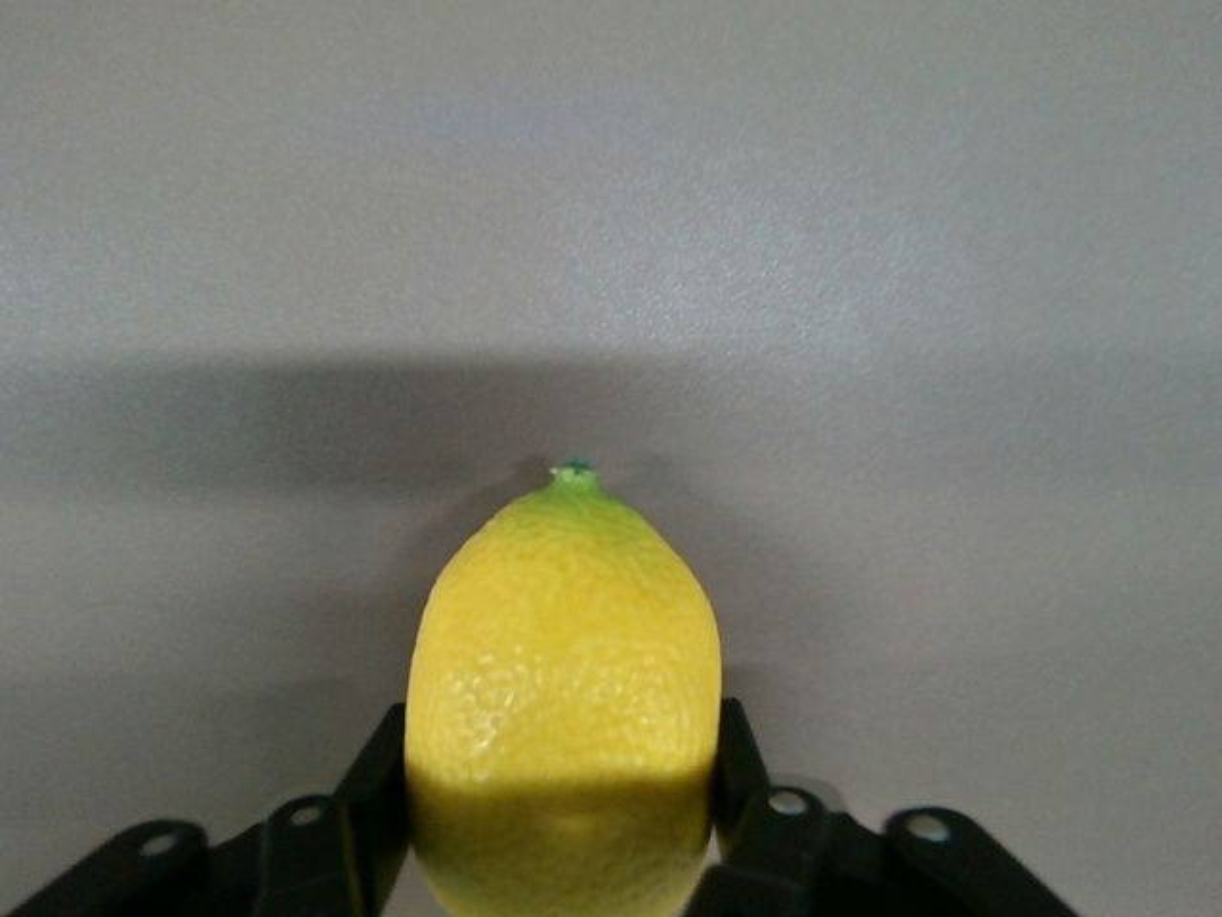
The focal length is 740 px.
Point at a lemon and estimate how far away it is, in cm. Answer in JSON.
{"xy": [566, 679], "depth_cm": 11.6}
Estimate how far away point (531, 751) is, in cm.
11.4
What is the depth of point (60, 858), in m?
0.168
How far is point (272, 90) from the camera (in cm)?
14.5
